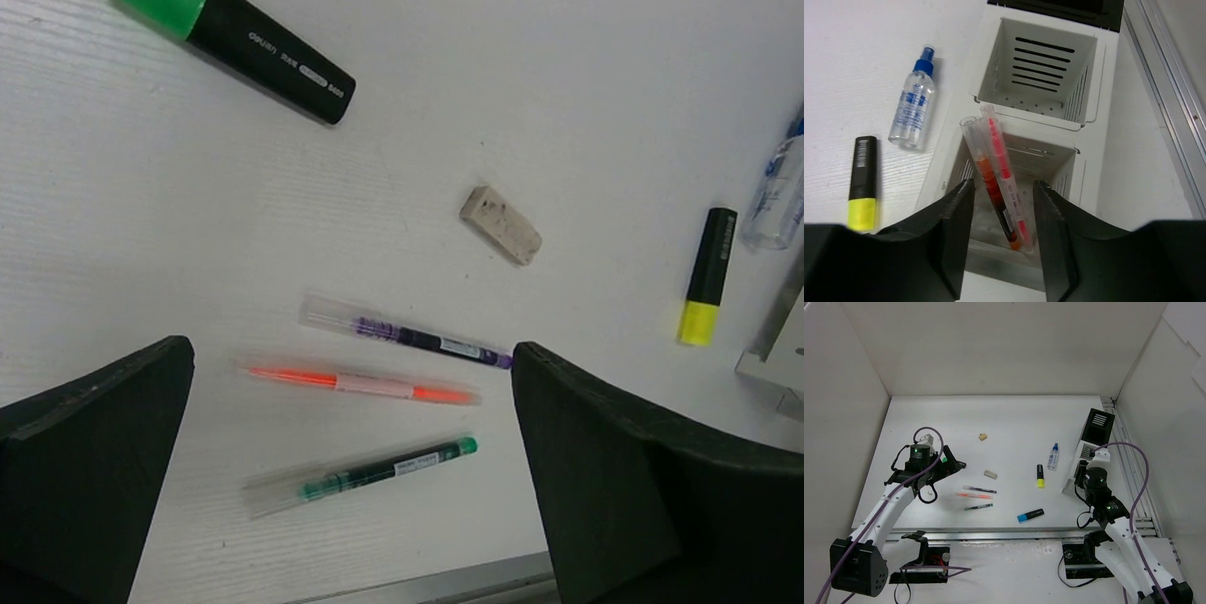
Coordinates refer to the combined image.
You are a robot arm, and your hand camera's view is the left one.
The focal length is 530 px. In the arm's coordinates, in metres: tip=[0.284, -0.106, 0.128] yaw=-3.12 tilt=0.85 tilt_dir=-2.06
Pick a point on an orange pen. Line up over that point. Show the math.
Orange pen: pixel (360, 384)
Where the gripper would land: (239, 290)
Offset right in the image ≈ 0.061 m
Offset up in the image ≈ -0.054 m
Image right, in the arm's axes = (cos(yaw), sin(yaw)) = (cos(-3.12), sin(-3.12)) = (-1.000, -0.022)
Image up, in the arm's axes = (-sin(yaw), cos(yaw)) = (0.022, -1.000)
Move = offset right * image right + offset up * image up = 0.061 * (-1.000, -0.022) + (-0.054) * (0.022, -1.000) = (-0.062, 0.053) m
Target = tip + move = (0.284, -0.106) + (-0.062, 0.053) = (0.222, -0.053) m
Distance to move = sqrt((-0.062)^2 + 0.053^2) = 0.082 m
Already lined up (within 0.02 m)? 0.082 >= 0.02, so no
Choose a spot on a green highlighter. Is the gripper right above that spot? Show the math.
Green highlighter: pixel (230, 38)
Where the gripper would land: (239, 290)
Offset right in the image ≈ -0.005 m
Offset up in the image ≈ 0.106 m
Image right, in the arm's axes = (cos(yaw), sin(yaw)) = (cos(-3.12), sin(-3.12)) = (-1.000, -0.022)
Image up, in the arm's axes = (-sin(yaw), cos(yaw)) = (0.022, -1.000)
Move = offset right * image right + offset up * image up = -0.005 * (-1.000, -0.022) + 0.106 * (0.022, -1.000) = (0.007, -0.106) m
Target = tip + move = (0.284, -0.106) + (0.007, -0.106) = (0.291, -0.212) m
Distance to move = sqrt(0.007^2 + (-0.106)^2) = 0.106 m
Lined up (within 0.02 m)? 0.106 >= 0.02, so no
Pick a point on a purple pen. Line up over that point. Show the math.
Purple pen: pixel (408, 333)
Where the gripper would land: (239, 290)
Offset right in the image ≈ 0.087 m
Offset up in the image ≈ -0.029 m
Image right, in the arm's axes = (cos(yaw), sin(yaw)) = (cos(-3.12), sin(-3.12)) = (-1.000, -0.022)
Image up, in the arm's axes = (-sin(yaw), cos(yaw)) = (0.022, -1.000)
Move = offset right * image right + offset up * image up = 0.087 * (-1.000, -0.022) + (-0.029) * (0.022, -1.000) = (-0.088, 0.027) m
Target = tip + move = (0.284, -0.106) + (-0.088, 0.027) = (0.196, -0.079) m
Distance to move = sqrt((-0.088)^2 + 0.027^2) = 0.092 m
Already lined up (within 0.02 m)? 0.092 >= 0.02, so no
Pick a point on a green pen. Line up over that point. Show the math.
Green pen: pixel (374, 470)
Where the gripper would land: (239, 290)
Offset right in the image ≈ 0.070 m
Offset up in the image ≈ -0.107 m
Image right, in the arm's axes = (cos(yaw), sin(yaw)) = (cos(-3.12), sin(-3.12)) = (-1.000, -0.022)
Image up, in the arm's axes = (-sin(yaw), cos(yaw)) = (0.022, -1.000)
Move = offset right * image right + offset up * image up = 0.070 * (-1.000, -0.022) + (-0.107) * (0.022, -1.000) = (-0.072, 0.105) m
Target = tip + move = (0.284, -0.106) + (-0.072, 0.105) = (0.212, -0.001) m
Distance to move = sqrt((-0.072)^2 + 0.105^2) = 0.127 m
Already lined up (within 0.02 m)? 0.127 >= 0.02, so no
